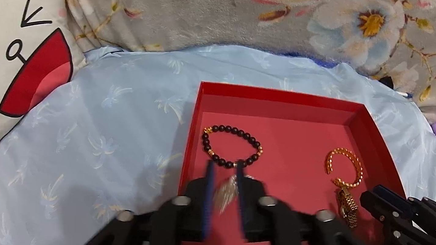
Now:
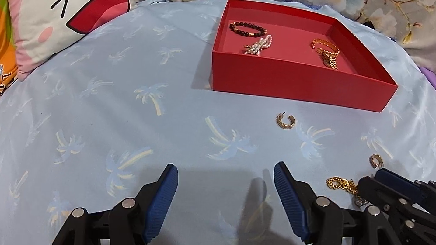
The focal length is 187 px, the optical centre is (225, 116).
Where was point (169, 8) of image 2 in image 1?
[116, 81]
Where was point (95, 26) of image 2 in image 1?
[32, 104]
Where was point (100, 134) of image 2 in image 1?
out of view
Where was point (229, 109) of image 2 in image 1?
out of view
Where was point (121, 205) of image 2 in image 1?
on the gripper
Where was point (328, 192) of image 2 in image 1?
out of view
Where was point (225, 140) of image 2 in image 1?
out of view
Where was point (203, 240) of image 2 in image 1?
out of view
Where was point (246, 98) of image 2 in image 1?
out of view
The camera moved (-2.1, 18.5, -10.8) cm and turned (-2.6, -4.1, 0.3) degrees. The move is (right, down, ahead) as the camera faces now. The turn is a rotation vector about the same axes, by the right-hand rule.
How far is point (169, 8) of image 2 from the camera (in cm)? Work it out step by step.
In image 1: (116, 81)
Lens distortion: too large to triangulate
Estimated depth ≈ 36.9 cm
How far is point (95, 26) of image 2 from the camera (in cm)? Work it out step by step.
In image 1: (32, 104)
Lens distortion: too large to triangulate
Estimated depth ≈ 32.6 cm
